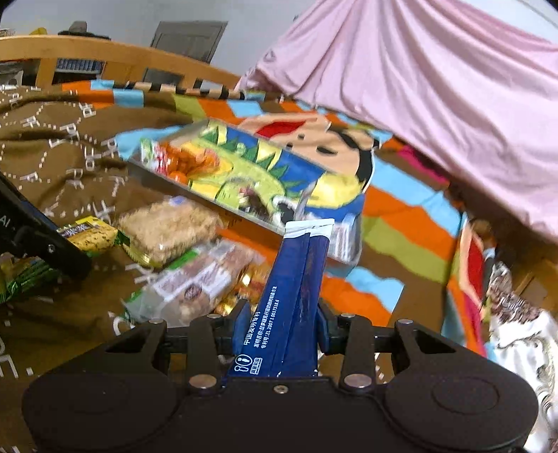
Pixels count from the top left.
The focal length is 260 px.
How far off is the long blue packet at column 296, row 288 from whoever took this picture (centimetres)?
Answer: 13.7 cm from the camera.
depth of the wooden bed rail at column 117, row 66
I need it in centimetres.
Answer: I'd say 48.7 cm.
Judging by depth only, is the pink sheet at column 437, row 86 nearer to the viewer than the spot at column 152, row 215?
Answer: no
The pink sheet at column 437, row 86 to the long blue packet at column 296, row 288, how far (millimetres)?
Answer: 766 mm
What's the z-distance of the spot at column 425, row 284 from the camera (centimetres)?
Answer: I'd say 34.8 cm.
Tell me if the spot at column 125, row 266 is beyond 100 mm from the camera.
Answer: yes
